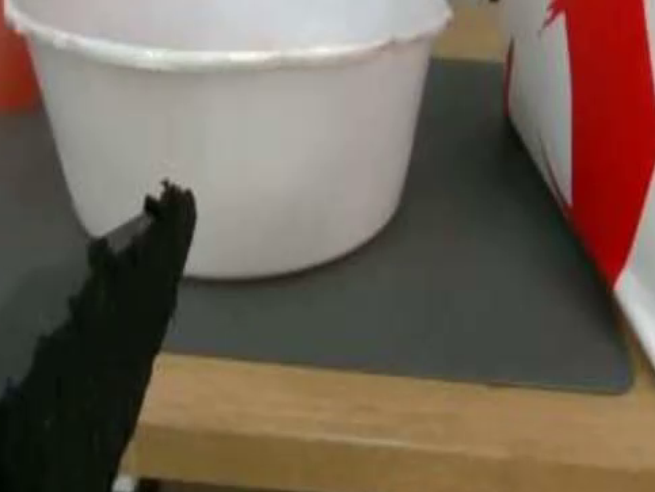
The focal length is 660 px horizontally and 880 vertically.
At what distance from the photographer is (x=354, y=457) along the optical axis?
26.9 cm

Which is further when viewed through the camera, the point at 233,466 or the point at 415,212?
the point at 415,212

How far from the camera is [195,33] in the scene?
1.536 ft

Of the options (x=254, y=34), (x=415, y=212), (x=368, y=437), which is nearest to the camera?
(x=368, y=437)

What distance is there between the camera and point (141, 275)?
107 millimetres

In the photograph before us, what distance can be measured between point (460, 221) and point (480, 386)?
0.12 m

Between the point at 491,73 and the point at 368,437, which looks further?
the point at 491,73

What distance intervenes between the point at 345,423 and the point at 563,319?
12.5cm

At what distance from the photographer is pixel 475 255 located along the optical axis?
1.204 ft

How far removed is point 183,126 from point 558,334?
0.19m

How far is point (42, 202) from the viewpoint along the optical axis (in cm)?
40.5

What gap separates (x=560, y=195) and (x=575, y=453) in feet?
0.39

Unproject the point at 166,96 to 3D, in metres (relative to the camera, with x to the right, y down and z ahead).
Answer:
(-0.068, -0.048, 0.293)

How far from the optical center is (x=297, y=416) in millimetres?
274

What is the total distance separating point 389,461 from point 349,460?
0.02 meters

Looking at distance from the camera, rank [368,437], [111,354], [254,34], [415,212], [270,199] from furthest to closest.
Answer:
[254,34] > [415,212] > [270,199] > [368,437] > [111,354]

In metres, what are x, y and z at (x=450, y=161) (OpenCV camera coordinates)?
(0.088, -0.045, 0.458)

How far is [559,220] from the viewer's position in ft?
1.29

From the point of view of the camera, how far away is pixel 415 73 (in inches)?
12.91

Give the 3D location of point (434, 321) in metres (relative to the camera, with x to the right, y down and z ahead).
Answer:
(0.053, 0.028, 0.322)

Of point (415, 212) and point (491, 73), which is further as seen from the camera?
point (491, 73)

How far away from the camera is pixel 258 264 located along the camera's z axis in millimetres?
334
